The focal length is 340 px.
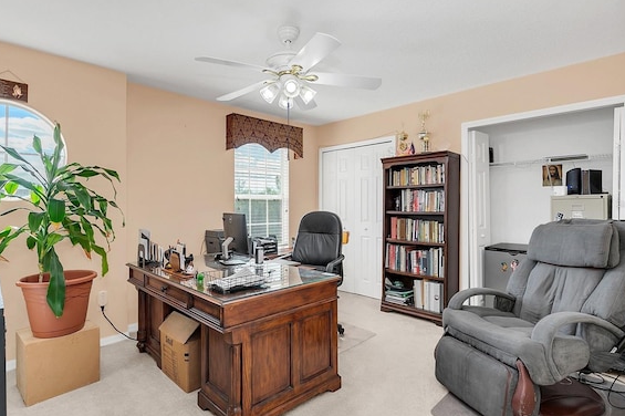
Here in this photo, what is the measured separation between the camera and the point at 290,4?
2.06 m

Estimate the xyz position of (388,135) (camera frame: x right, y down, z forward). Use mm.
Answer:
(977, -935, 4435)

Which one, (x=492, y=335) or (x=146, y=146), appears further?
(x=146, y=146)

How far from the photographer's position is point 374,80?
2.28 metres

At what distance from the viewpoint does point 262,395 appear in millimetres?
1953

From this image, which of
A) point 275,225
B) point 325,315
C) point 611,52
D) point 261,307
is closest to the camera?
point 261,307

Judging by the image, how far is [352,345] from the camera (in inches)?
121

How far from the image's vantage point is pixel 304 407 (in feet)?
7.02

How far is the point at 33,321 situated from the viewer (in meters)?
2.17

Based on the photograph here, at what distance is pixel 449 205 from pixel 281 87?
225 cm

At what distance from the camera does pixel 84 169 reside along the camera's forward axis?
2300mm

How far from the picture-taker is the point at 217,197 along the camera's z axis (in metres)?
4.03

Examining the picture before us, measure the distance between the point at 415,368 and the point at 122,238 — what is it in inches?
109

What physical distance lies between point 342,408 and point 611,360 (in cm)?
160

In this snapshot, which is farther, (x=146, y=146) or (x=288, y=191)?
(x=288, y=191)

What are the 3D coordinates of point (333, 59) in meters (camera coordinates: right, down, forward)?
(0.17, -1.25, 2.87)

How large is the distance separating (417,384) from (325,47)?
229 centimetres

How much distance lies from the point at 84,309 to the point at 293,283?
1.51 metres

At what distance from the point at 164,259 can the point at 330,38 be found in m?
2.02

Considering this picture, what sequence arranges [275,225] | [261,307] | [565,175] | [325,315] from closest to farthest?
[261,307] < [325,315] < [565,175] < [275,225]

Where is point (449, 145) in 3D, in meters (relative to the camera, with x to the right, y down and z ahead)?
(1.52, -0.70, 3.86)

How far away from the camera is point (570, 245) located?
2437mm

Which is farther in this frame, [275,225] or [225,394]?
[275,225]
